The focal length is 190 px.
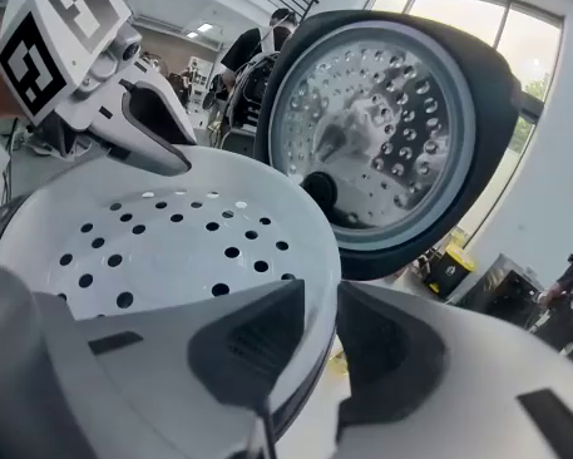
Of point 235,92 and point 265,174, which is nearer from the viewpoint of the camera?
point 265,174

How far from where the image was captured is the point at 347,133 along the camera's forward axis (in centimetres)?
16.7

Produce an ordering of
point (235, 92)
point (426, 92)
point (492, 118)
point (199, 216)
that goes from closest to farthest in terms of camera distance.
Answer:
point (492, 118) < point (426, 92) < point (199, 216) < point (235, 92)

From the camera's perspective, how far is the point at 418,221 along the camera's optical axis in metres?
0.14

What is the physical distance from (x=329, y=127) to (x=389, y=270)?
0.16 meters

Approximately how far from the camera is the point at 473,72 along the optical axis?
6.1 cm

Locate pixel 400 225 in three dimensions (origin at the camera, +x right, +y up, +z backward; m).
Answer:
(0.100, 0.001, -0.149)

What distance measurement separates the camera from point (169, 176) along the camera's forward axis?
0.18m

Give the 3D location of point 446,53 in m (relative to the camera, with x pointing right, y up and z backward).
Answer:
(0.116, 0.128, -0.069)

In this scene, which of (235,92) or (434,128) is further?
(235,92)

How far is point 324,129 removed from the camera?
0.18 metres

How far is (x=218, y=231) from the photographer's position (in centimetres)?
16.7

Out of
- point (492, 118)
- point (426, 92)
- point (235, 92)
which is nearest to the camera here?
point (492, 118)

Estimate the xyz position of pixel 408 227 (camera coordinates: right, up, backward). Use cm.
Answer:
(10.4, -0.2, -14.3)

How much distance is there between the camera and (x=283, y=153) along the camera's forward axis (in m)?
0.23

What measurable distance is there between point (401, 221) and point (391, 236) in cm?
1.7

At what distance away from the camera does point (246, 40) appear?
2.337 feet

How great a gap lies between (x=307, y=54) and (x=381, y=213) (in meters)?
0.20

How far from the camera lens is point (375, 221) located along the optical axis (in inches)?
6.68

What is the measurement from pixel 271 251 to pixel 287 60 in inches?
8.61

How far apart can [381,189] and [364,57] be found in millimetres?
135

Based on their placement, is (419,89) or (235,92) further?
(235,92)

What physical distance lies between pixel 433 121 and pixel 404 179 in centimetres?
5.7
